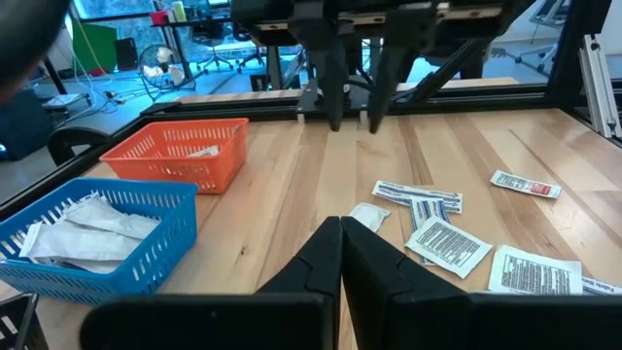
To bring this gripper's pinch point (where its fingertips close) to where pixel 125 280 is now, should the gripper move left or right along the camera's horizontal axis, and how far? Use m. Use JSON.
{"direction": "left", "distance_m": 0.146}

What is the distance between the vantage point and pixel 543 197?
0.32 metres

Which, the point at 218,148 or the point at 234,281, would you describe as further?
the point at 218,148

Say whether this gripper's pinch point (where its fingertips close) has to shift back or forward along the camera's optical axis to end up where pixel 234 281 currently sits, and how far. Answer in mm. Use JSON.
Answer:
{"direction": "forward", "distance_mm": 160}

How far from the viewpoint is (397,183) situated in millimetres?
371

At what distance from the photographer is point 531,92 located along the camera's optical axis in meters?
0.53

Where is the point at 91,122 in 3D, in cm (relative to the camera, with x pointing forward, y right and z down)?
(305.6, -217.1, -53.9)

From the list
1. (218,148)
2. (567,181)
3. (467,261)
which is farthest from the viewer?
(218,148)

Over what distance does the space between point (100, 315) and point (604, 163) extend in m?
0.49

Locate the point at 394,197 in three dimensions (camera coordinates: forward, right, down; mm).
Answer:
(342, 88, 22)

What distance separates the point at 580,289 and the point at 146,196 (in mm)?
379

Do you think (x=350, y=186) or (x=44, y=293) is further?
(x=350, y=186)

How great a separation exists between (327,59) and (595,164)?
35.0 cm

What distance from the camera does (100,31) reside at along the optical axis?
3.24m

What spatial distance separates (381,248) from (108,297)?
24.2 centimetres

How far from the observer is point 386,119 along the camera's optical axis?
54.2cm

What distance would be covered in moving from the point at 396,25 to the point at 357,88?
0.38 meters

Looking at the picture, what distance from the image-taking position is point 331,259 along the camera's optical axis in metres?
0.07

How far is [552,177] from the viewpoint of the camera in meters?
0.35

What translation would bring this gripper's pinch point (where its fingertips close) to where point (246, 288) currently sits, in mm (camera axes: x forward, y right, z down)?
(153, -66, 73)

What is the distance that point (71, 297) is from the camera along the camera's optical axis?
255mm

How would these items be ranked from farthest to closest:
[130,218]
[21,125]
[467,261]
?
[21,125]
[130,218]
[467,261]

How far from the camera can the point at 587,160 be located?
37.2 centimetres

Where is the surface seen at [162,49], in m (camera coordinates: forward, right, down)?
(3.474, -1.673, -1.433)

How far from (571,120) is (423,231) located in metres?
0.36

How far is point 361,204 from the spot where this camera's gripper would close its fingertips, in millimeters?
234

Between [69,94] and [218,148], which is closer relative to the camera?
[218,148]
